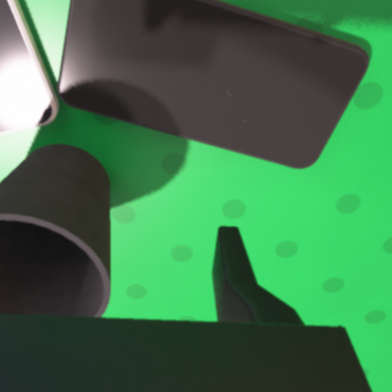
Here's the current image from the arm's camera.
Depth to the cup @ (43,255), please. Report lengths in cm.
approx. 24.3 cm
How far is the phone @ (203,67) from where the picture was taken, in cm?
approx. 21.1 cm
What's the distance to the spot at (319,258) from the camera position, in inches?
approx. 11.6 in
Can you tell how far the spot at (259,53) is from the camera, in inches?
approx. 8.2 in
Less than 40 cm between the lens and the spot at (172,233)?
yes
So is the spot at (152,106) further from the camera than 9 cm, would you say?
yes
